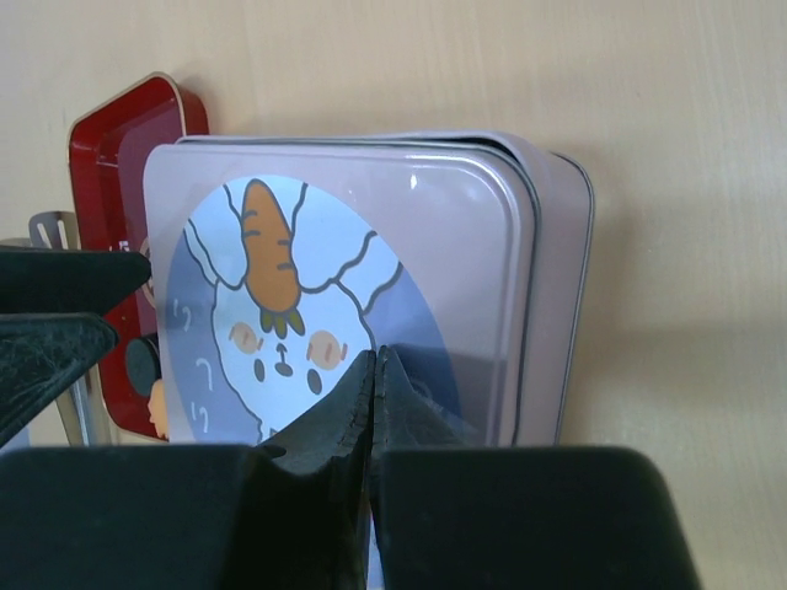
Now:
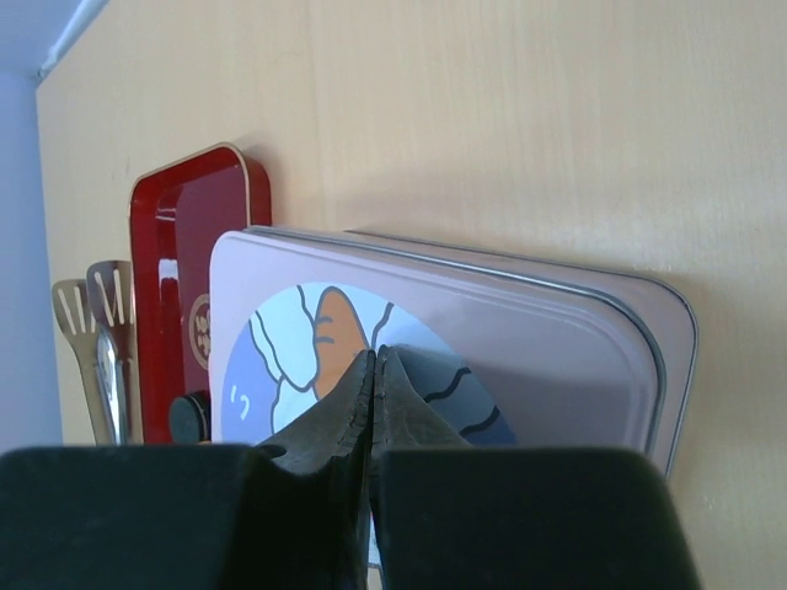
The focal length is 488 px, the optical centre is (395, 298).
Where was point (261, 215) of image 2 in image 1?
hidden
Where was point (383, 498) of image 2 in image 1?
on the gripper
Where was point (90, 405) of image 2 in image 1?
hidden
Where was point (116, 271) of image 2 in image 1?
[60, 221]
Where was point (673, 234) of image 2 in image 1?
[570, 109]
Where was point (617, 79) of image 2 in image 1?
out of view
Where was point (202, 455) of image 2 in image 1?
on the gripper
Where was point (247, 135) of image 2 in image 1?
[181, 68]
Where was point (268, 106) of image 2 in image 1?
[199, 34]
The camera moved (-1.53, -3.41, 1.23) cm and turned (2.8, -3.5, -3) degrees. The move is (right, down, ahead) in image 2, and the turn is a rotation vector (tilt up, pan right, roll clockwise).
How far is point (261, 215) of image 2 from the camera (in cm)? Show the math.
Match in image 1: hidden, so can't triangulate
Depth by eye: about 28.2 cm
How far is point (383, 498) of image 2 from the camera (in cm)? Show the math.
Match in image 1: it moves with the camera, so can't triangulate
Depth by eye: about 3.2 cm
